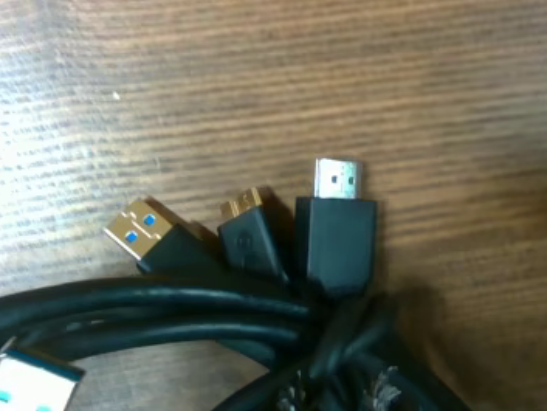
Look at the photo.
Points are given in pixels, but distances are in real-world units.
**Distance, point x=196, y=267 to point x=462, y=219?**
about 2.9 inches

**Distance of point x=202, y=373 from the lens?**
about 5.6 inches

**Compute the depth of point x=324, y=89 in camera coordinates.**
about 5.2 inches

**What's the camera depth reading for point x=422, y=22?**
about 5.1 inches

